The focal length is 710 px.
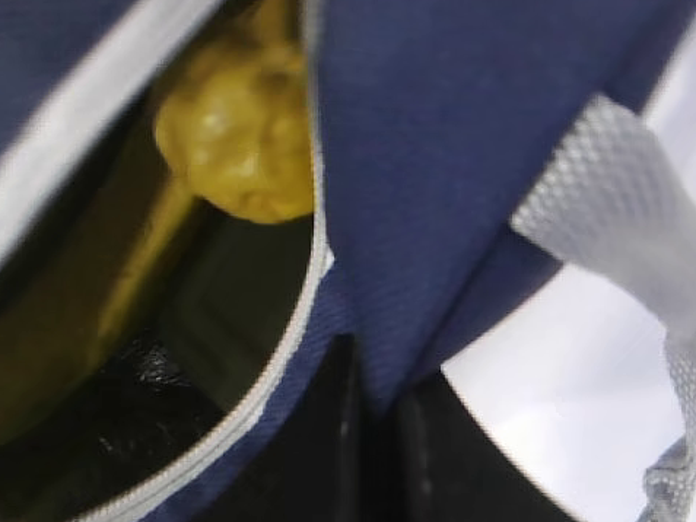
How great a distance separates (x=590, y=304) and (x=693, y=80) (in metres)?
0.10

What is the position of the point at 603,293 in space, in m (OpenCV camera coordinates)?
(0.110, 0.014, 0.305)

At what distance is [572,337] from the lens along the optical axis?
12.13 inches

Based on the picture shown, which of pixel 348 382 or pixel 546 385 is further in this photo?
pixel 546 385

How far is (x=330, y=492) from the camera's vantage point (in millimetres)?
75

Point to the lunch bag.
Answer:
[495, 83]

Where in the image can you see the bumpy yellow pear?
[240, 134]

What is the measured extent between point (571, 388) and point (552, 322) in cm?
2.9

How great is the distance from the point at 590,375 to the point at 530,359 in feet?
0.09

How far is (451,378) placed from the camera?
1.043 feet

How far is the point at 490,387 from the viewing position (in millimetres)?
314

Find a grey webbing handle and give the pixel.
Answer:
(655, 244)

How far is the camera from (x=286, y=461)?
81 millimetres

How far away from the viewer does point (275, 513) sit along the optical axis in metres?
0.07

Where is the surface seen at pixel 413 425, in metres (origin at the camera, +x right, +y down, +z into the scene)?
(0.008, 0.020, 0.088)

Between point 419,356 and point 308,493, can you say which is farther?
point 419,356

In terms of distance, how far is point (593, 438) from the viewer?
1.006ft

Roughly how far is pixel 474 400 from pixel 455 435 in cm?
23.7

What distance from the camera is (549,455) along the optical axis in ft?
1.02

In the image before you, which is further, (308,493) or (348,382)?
(348,382)
